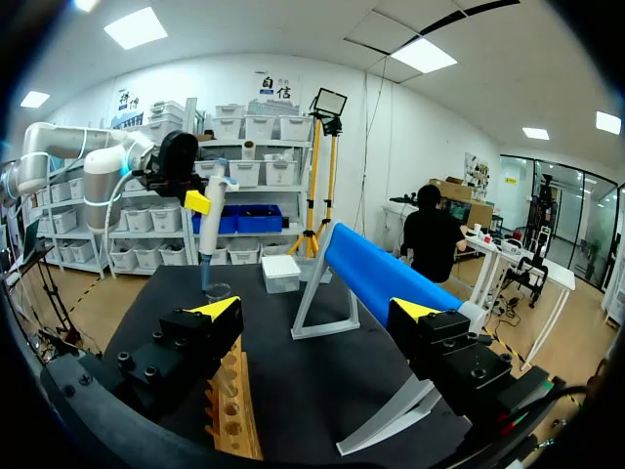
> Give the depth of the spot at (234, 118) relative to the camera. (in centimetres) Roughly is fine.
160 cm
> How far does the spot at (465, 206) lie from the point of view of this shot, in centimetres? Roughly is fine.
161 cm
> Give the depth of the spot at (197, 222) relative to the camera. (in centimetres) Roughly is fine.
162 cm
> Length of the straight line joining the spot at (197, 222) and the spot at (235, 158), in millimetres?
821 mm
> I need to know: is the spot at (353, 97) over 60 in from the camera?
yes
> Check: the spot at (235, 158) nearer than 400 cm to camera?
yes
